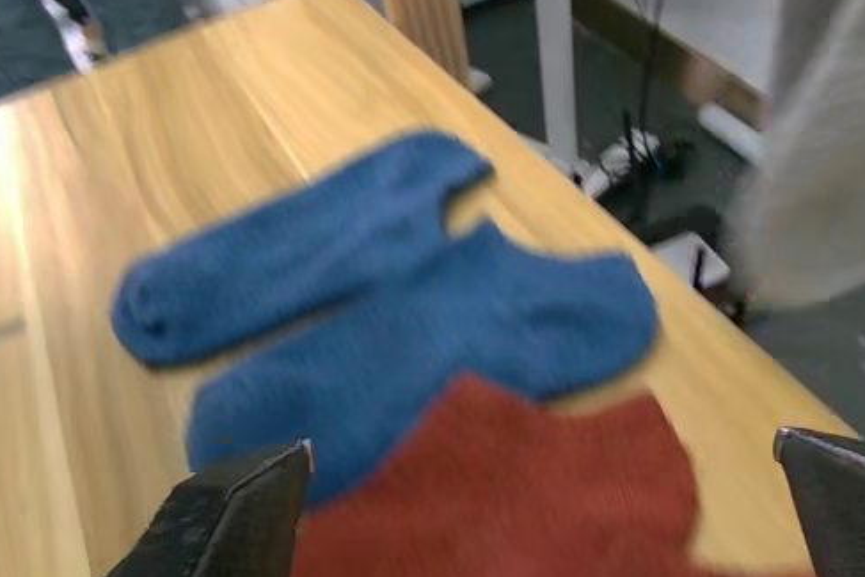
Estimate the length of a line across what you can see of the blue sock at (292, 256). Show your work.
Real size ≈ 17.4 cm
Edges: (119, 338), (490, 163)
Size in pixels = √((490 − 119)² + (338 − 163)²) = 410 px
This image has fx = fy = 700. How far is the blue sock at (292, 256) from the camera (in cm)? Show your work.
Distance = focal length × real size ÷ size in pixels = 700 × 17.4 ÷ 410 = 29.7 cm
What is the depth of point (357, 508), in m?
0.214
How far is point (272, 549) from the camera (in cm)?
8.5
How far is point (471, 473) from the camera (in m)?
0.219
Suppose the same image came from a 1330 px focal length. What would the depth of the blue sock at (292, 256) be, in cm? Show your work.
Distance = focal length × real size ÷ size in pixels = 1330 × 17.4 ÷ 410 = 56.4 cm
